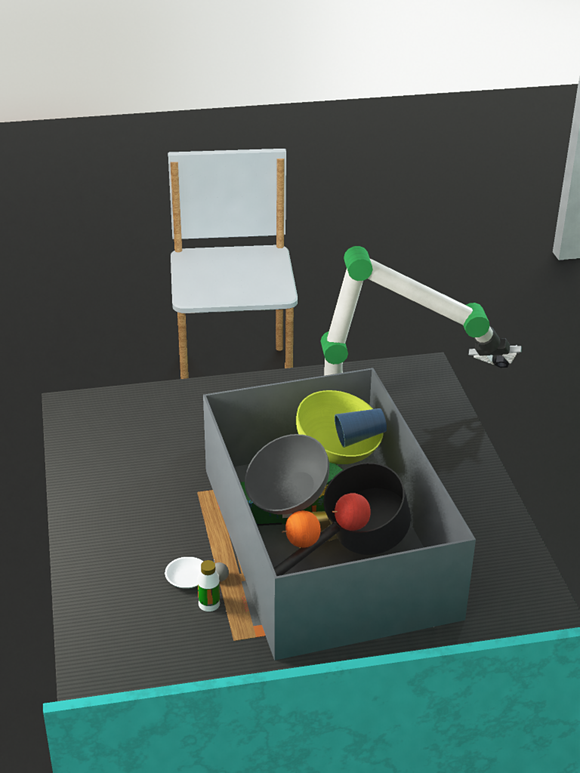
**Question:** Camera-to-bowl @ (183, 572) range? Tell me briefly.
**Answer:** Approximately 2.59 metres.

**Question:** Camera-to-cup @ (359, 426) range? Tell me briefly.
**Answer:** Approximately 2.67 metres.

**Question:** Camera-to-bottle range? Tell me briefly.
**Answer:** Approximately 2.46 metres.

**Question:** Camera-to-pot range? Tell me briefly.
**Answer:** Approximately 2.60 metres.

